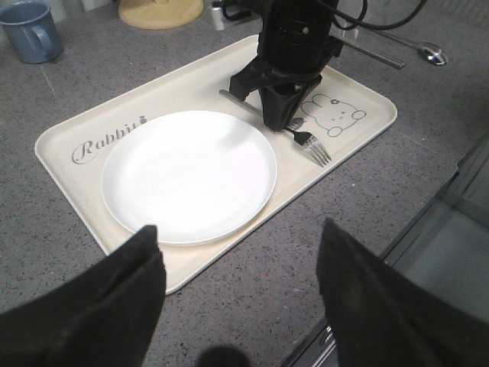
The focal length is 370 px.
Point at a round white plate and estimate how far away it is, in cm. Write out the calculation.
Pixel: (192, 173)
Endpoints: (102, 192), (276, 163)
Span in the image = √((276 − 102)² + (192 − 163)²) = 176 px
Physical span ≈ 18.1 cm
Depth = focal length × physical span ÷ span in the image = 370 × 18.1 ÷ 176 = 38.1 cm
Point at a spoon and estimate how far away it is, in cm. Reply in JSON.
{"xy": [432, 53], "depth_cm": 55.7}
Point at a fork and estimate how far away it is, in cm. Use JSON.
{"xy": [311, 144], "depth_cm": 42.3}
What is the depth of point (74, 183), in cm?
40.8
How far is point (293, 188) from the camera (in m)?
0.397
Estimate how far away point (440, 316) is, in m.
0.070
